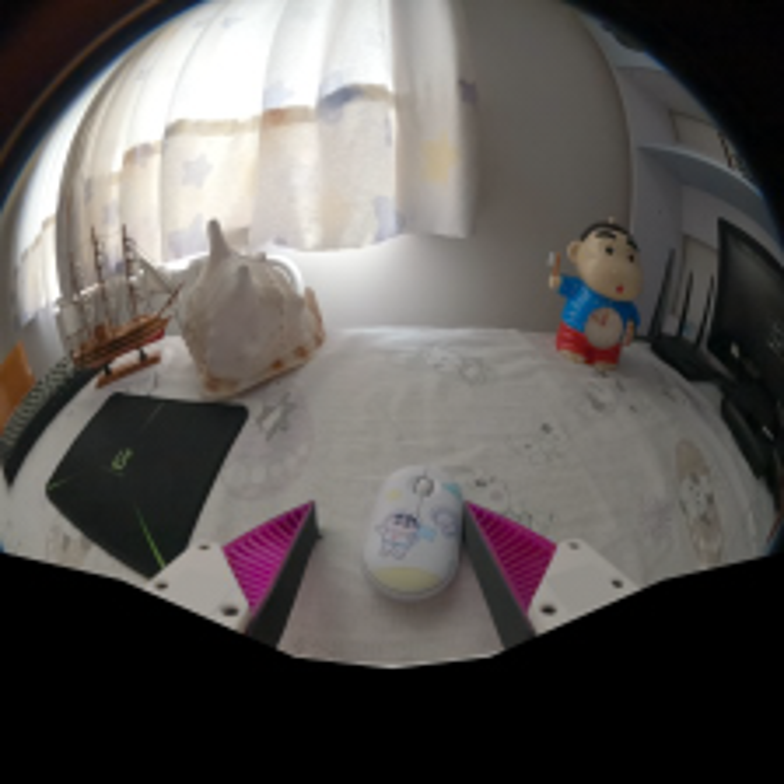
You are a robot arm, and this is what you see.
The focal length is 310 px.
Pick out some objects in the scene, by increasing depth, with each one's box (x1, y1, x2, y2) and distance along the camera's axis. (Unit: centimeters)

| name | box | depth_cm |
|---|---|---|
| large white seashell | [178, 220, 326, 399] | 28.3 |
| cartoon boy figurine | [550, 217, 644, 368] | 35.9 |

